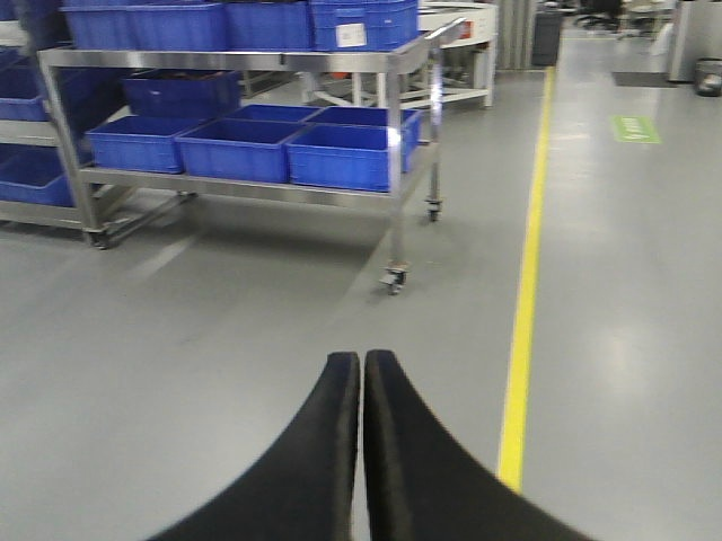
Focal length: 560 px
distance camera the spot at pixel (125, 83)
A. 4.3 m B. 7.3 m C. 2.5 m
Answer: C
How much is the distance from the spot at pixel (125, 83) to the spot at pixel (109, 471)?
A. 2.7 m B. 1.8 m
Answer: B
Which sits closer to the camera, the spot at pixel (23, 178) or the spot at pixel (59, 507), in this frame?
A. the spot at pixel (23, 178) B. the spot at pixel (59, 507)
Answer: B
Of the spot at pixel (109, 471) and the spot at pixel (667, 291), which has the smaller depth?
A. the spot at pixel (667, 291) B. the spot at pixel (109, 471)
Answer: B
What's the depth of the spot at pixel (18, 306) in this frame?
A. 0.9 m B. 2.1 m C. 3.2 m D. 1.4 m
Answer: B
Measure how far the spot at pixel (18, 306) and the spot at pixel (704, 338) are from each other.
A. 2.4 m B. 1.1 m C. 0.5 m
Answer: A
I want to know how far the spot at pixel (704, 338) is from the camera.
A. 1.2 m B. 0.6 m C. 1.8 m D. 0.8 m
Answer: C
